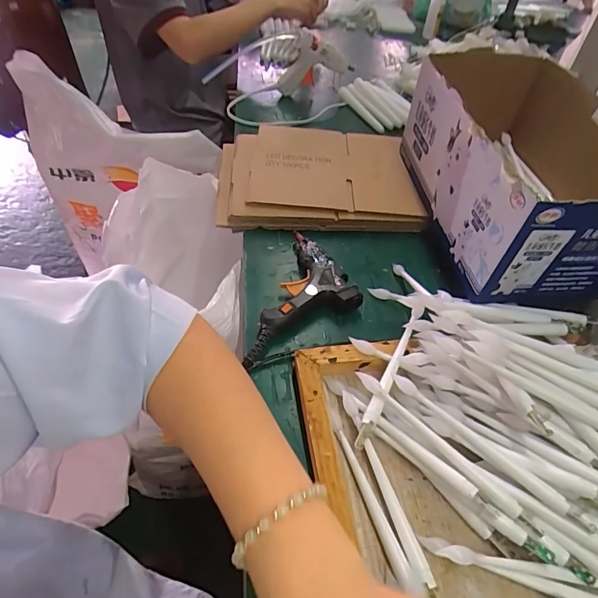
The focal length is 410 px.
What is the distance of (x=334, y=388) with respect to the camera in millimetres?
358

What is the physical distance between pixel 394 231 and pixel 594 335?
9.29 inches

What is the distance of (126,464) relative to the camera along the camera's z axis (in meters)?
0.72

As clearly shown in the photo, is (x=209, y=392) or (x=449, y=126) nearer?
(x=209, y=392)

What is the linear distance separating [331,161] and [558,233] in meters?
0.32

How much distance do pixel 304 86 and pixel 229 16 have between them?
10.37 inches

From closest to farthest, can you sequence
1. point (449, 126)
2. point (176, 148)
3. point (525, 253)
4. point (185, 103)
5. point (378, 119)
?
1. point (525, 253)
2. point (449, 126)
3. point (176, 148)
4. point (378, 119)
5. point (185, 103)

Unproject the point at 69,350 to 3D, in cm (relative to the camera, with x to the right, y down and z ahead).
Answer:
(-11.9, 2.7, 21.3)

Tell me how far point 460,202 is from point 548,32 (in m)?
1.16

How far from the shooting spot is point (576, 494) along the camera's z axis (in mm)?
278

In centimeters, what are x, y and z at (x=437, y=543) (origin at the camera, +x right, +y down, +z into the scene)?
(9.4, 16.5, 27.6)

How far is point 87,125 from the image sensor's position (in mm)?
744

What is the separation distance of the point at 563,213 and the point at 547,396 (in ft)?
0.49

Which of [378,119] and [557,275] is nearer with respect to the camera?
[557,275]

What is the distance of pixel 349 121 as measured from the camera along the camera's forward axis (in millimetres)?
815

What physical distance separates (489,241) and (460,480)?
0.22m

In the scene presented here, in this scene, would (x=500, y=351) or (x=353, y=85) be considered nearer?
(x=500, y=351)

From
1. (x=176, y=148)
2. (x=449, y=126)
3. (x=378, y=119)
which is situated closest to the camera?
(x=449, y=126)

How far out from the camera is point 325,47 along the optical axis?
756mm

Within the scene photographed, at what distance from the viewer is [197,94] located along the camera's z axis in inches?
43.61

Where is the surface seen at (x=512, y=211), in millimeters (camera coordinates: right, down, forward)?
(184, -76, 353)

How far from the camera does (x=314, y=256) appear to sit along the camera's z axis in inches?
17.67

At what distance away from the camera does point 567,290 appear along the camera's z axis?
0.42 m
